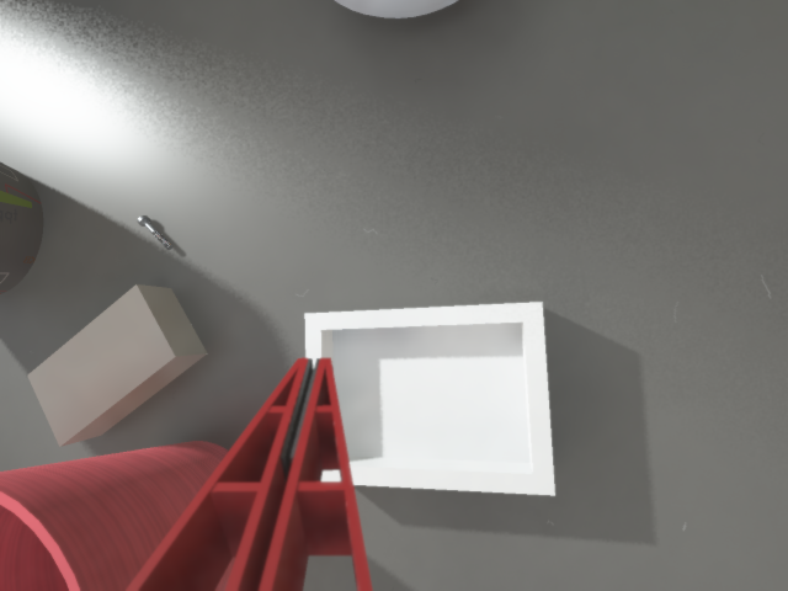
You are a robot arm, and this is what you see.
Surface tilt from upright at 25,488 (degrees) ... 8
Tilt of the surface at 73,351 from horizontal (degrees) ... 0
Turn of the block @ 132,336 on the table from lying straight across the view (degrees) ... 35
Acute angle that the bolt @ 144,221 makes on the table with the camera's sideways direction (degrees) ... 42
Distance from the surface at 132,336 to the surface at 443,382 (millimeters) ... 138
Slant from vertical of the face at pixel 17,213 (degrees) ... 10
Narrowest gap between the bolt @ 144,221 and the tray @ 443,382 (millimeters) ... 86
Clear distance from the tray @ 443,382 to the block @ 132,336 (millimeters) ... 60
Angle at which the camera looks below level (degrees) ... 76
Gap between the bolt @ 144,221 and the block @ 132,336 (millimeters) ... 19
